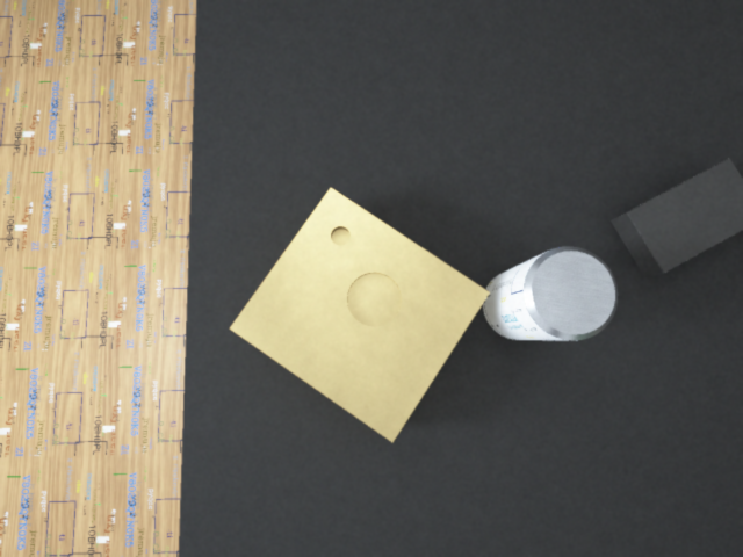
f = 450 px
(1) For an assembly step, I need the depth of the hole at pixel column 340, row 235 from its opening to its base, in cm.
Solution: 0.9 cm
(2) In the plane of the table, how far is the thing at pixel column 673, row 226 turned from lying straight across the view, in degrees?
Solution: 28°
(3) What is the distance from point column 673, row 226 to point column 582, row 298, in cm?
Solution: 17.8 cm
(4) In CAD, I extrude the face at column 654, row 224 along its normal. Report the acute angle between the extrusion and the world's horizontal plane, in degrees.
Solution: 90°
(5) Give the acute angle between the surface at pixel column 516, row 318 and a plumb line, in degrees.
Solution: 0°
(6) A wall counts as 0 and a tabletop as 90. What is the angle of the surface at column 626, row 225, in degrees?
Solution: 1°
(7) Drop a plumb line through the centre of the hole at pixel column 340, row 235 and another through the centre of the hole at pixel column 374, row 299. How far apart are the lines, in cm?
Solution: 5.9 cm
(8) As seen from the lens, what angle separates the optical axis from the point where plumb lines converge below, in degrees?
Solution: 8°
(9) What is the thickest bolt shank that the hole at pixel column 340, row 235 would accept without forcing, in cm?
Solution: 1.6 cm
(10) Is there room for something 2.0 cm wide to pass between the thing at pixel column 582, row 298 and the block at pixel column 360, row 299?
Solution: no
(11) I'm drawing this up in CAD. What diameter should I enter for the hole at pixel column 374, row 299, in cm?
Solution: 4.3 cm
